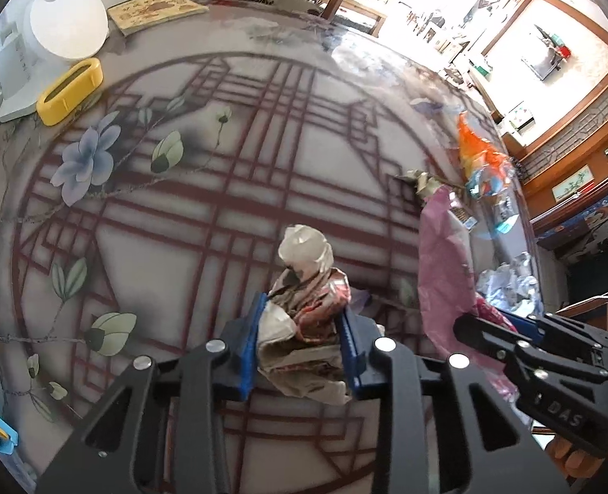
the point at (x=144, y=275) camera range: 13.2 cm
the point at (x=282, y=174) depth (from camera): 18.4 cm
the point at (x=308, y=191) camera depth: 18.5 cm
